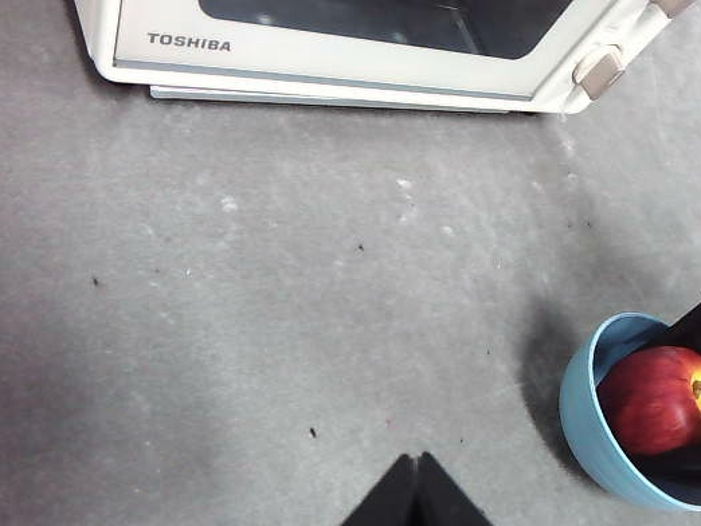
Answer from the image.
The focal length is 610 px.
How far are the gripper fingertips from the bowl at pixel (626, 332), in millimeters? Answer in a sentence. The gap is 299 mm.
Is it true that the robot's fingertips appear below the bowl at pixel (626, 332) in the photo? Yep.
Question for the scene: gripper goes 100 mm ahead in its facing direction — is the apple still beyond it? yep
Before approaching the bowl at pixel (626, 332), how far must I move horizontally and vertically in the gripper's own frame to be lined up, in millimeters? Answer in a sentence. The gripper should go 133 mm right and 71 mm down.
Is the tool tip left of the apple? yep
